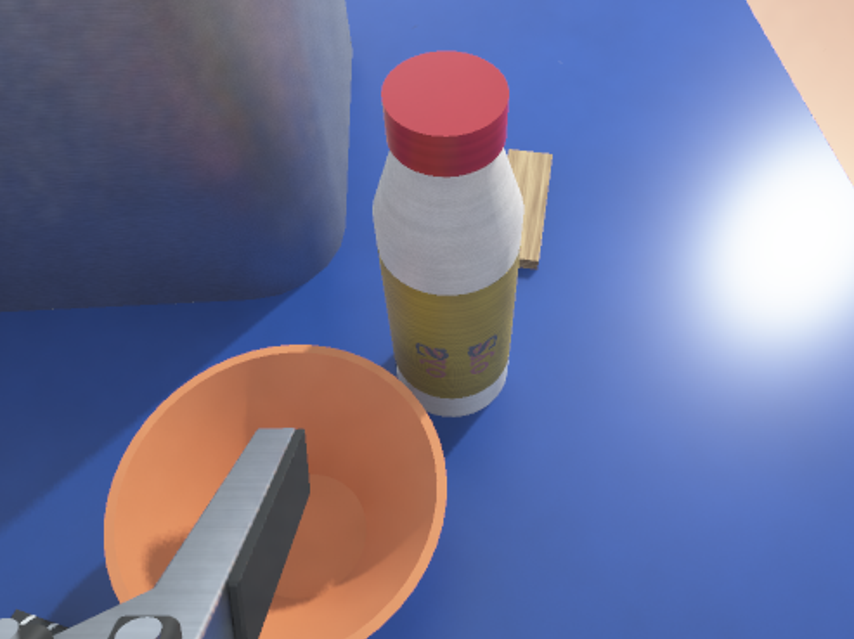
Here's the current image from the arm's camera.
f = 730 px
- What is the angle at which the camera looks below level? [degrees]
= 57
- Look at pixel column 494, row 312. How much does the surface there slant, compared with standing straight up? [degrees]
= 0
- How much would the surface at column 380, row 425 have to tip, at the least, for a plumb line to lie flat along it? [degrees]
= 30
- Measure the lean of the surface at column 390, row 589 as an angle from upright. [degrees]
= 31
